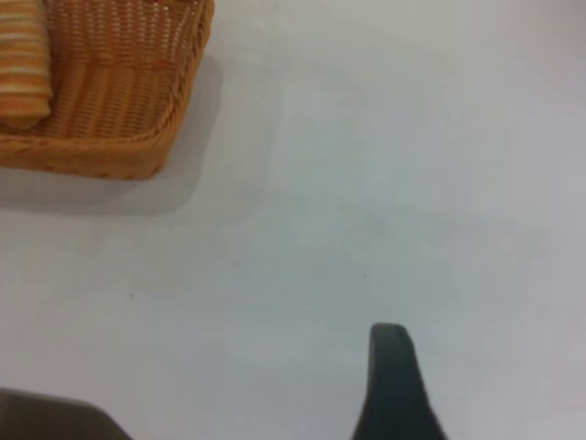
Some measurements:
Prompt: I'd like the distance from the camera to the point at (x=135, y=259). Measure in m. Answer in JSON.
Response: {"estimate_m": 0.455}

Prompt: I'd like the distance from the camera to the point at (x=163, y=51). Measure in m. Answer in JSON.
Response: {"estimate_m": 0.541}

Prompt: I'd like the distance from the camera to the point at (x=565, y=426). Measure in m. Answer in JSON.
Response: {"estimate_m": 0.418}

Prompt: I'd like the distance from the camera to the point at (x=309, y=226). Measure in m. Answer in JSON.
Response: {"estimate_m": 0.483}

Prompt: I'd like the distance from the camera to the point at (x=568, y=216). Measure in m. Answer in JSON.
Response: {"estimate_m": 0.509}

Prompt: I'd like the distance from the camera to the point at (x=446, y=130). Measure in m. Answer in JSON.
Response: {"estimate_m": 0.547}

